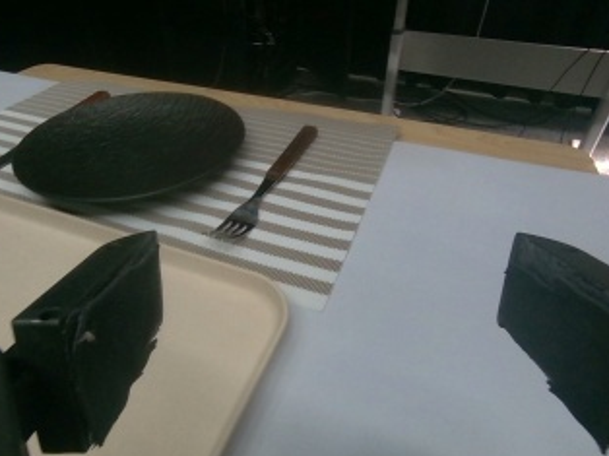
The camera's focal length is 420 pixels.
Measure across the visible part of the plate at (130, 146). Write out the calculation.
True size ≈ 20.5 cm
Opposite edges: (12, 164), (244, 130)
Apparent size = √((244 - 12)² + (164 - 130)²) = 234 px
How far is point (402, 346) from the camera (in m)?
0.244
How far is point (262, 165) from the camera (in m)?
0.398
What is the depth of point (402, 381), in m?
0.227
